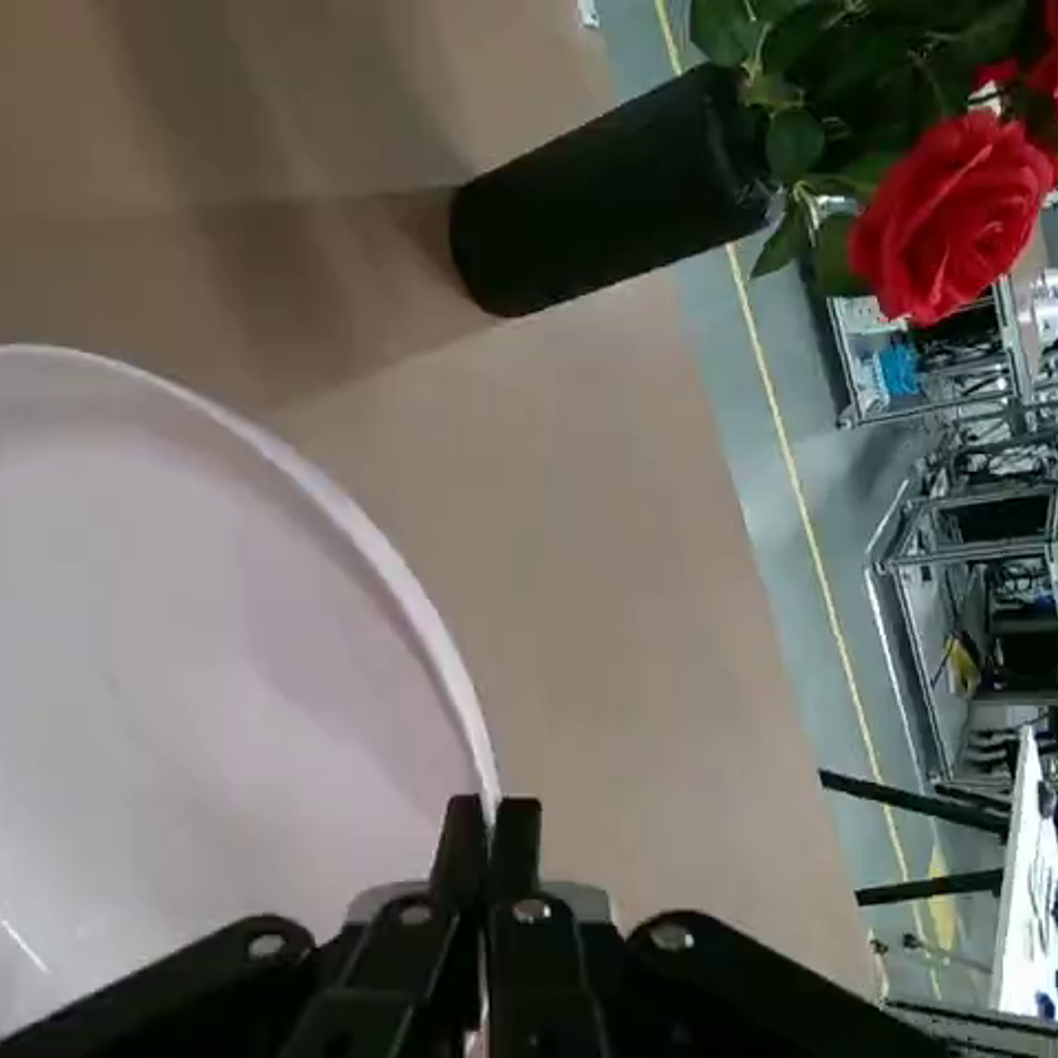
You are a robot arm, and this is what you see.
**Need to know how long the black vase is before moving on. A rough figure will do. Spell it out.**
twenty centimetres

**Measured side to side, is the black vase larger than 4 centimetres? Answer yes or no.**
yes

